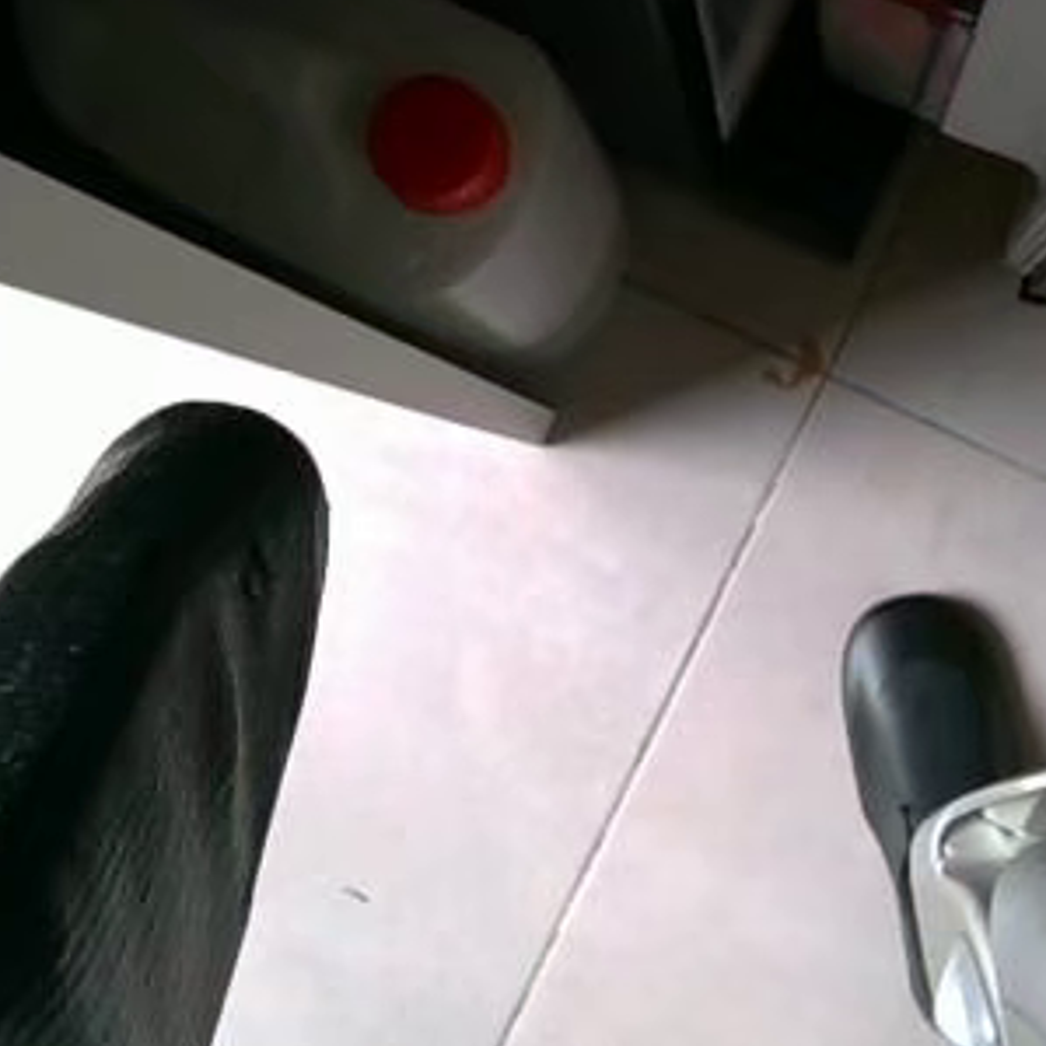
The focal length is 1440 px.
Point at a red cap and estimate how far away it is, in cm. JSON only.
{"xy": [439, 145], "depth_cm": 44.5}
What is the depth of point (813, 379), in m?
0.658
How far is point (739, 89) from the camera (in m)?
0.595
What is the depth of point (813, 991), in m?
0.647
